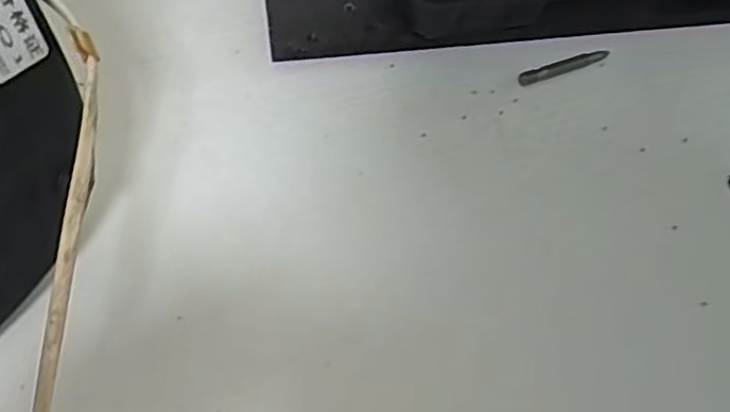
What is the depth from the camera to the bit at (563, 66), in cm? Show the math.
Opposite edges: (518, 81), (609, 53)
True size across the view ≈ 4.6 cm
Size in the image = sqrt((609 - 518)^2 + (81 - 53)^2) = 95 px
Focal length ≈ 700 px
Distance from the camera = focal length * true size / size in the image = 700 * 4.6 / 95 = 33.9 cm
